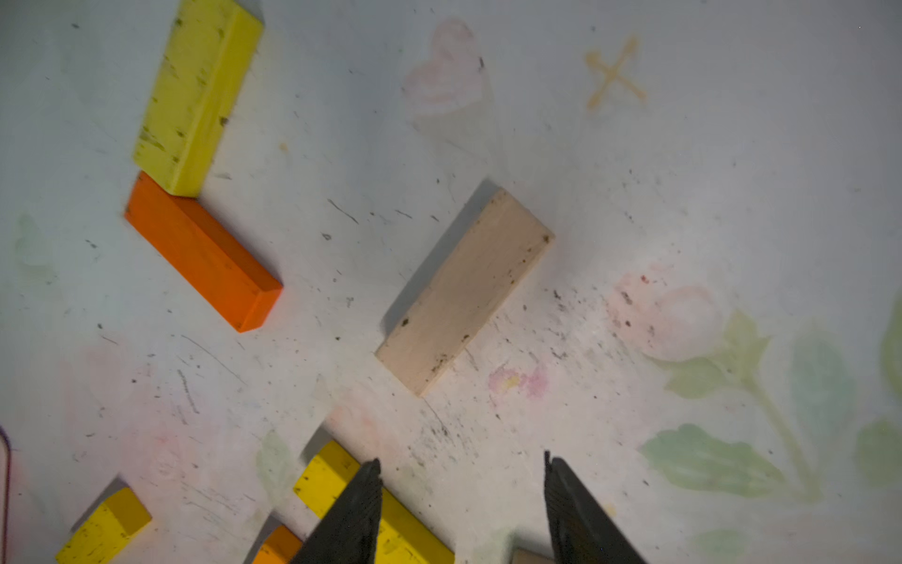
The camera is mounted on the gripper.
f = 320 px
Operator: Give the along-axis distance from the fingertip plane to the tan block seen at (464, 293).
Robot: 5.6 cm forward.
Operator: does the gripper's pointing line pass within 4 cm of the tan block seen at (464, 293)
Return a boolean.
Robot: True
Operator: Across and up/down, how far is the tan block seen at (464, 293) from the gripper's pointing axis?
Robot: 0.3 cm right, then 2.8 cm up.
